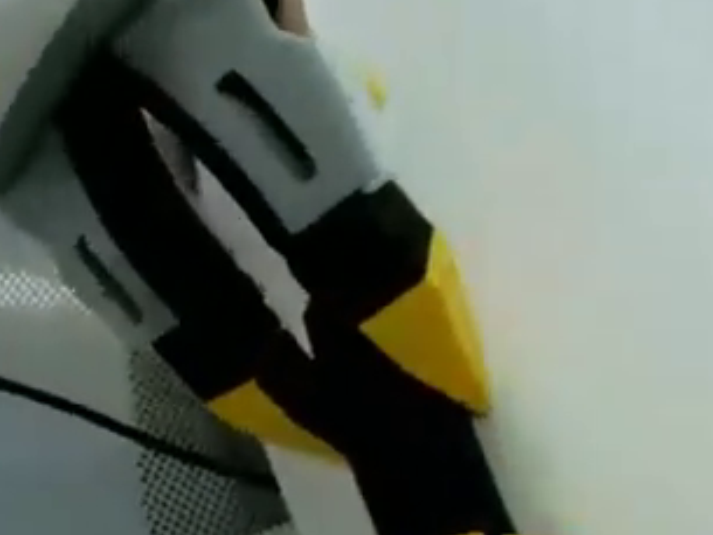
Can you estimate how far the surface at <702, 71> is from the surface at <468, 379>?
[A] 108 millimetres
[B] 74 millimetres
A
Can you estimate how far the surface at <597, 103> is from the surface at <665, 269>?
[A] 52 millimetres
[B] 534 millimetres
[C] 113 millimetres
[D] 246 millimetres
A
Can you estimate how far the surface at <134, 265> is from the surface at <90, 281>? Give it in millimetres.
15 millimetres
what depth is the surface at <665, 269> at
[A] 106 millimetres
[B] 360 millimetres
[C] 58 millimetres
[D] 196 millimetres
A
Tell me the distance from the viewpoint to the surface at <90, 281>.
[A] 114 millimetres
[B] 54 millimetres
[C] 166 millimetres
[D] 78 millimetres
A
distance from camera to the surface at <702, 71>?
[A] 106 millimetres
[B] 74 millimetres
A
